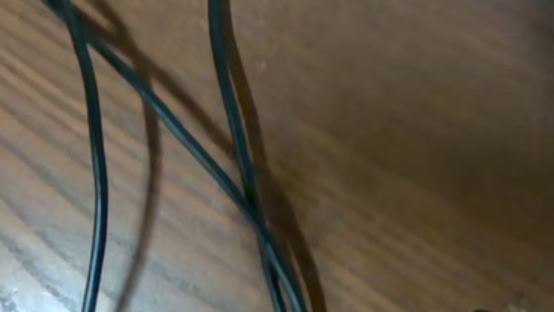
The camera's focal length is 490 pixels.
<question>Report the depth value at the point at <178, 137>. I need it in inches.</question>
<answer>7.2 in.</answer>
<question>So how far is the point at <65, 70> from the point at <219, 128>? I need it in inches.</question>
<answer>2.6 in.</answer>
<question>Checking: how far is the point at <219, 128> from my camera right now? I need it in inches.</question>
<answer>7.2 in.</answer>
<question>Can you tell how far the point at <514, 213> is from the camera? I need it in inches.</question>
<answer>7.2 in.</answer>
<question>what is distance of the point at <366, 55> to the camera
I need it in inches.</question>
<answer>7.4 in.</answer>
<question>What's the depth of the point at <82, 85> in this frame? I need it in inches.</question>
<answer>7.3 in.</answer>
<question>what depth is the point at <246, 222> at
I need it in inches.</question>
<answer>7.1 in.</answer>
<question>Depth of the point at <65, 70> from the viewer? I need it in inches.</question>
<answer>7.3 in.</answer>
